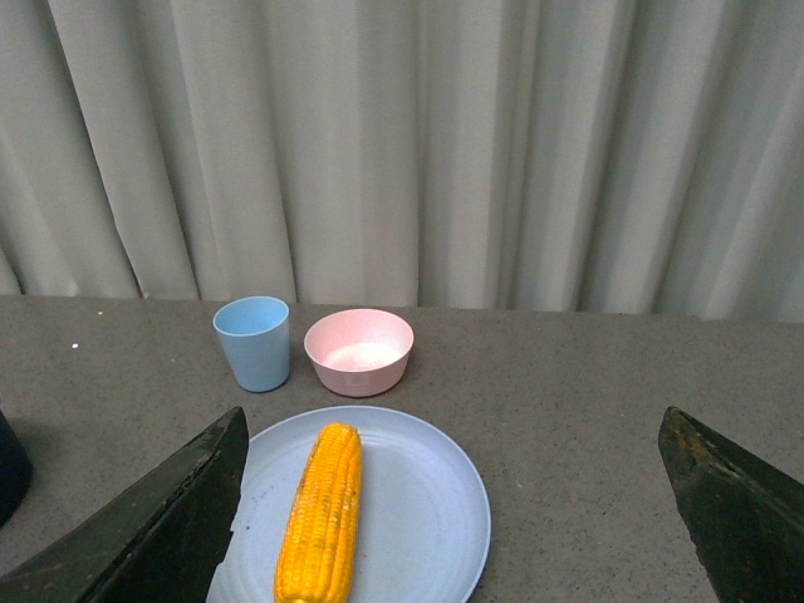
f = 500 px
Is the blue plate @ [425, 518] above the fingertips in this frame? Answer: No.
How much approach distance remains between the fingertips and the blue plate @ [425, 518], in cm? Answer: 18.1 cm along the approach axis.
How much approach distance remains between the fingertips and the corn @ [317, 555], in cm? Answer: 12.0 cm along the approach axis.
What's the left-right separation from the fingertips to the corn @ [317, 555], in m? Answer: My estimate is 0.063 m to the left.
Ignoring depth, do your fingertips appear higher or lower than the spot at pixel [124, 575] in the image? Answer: In the image, the fingertips appear higher than the spot at pixel [124, 575].
